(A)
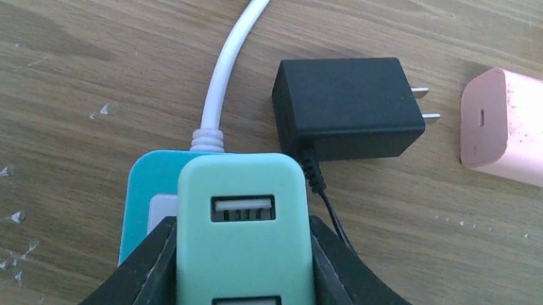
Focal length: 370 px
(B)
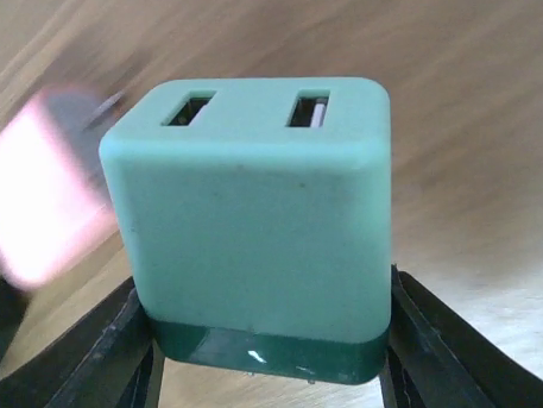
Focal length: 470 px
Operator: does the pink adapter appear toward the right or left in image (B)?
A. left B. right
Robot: A. left
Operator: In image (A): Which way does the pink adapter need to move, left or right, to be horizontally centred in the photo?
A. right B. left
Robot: B. left
